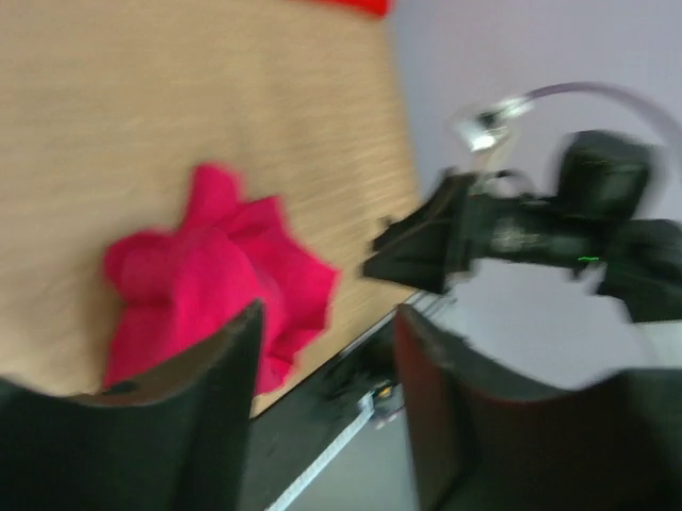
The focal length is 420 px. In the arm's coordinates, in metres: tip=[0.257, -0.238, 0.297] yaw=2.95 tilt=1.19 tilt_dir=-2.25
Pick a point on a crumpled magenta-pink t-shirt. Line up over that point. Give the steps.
Crumpled magenta-pink t-shirt: at (208, 287)
Where the gripper would land: (62, 299)
Gap right in the image ≈ 0.095 m
Gap up in the image ≈ 0.009 m
Image right, in the arm's axes = (cos(yaw), sin(yaw)) = (cos(2.95), sin(2.95)) = (-0.982, 0.190)
Image up, in the arm's axes = (-sin(yaw), cos(yaw)) = (-0.190, -0.982)
Move = gap right · image right + gap up · image up = 0.095 · (-0.982, 0.190) + 0.009 · (-0.190, -0.982) = (-0.095, 0.009) m
Goal = tip + move = (0.257, -0.238) + (-0.095, 0.009) = (0.162, -0.229) m
Distance to move = √((-0.095)² + 0.009²) = 0.095 m
Lined up before moving (within 0.02 m)? 0.095 ≥ 0.02, so no
